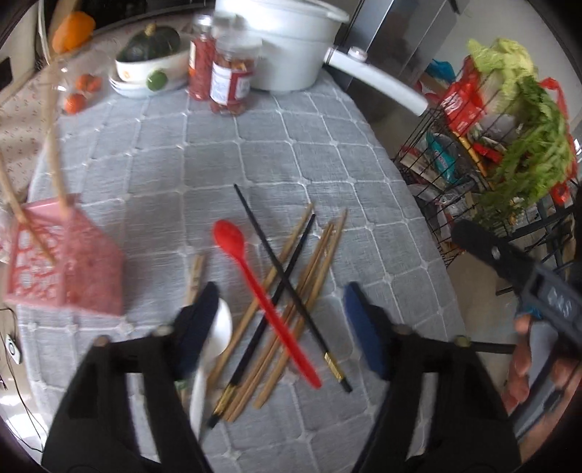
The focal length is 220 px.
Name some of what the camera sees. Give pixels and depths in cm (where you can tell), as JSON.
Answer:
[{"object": "white spoon", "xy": [215, 342], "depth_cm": 17.2}, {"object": "white pot", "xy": [291, 47], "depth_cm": 25.0}, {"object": "long handle", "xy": [378, 80], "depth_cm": 29.7}, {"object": "dark squash", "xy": [150, 47]}, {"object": "red spoon", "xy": [262, 295], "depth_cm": 19.3}, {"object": "grey quilted cloth", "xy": [255, 153], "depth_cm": 27.4}]

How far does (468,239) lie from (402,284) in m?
0.16

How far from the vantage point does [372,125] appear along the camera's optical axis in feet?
3.04

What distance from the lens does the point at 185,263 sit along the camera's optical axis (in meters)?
0.20

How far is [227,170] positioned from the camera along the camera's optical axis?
0.829 feet

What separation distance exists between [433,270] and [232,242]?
10.68 inches

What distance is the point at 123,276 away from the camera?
6.84 inches

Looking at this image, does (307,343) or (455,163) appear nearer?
(307,343)

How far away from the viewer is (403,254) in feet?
0.86

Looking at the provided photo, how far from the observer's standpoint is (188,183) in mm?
233

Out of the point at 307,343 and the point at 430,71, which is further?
the point at 430,71

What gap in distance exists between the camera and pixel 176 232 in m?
0.21

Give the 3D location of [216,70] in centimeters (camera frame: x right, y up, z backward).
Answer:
(-8.2, 20.1, -22.4)

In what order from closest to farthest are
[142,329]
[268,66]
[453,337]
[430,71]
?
[142,329] → [453,337] → [268,66] → [430,71]

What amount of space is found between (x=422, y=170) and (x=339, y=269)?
0.35 meters

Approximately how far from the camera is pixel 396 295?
0.765 feet

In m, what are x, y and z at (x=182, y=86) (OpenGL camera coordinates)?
(-0.167, 0.242, -0.296)

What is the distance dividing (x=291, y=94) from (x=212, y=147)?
0.20m
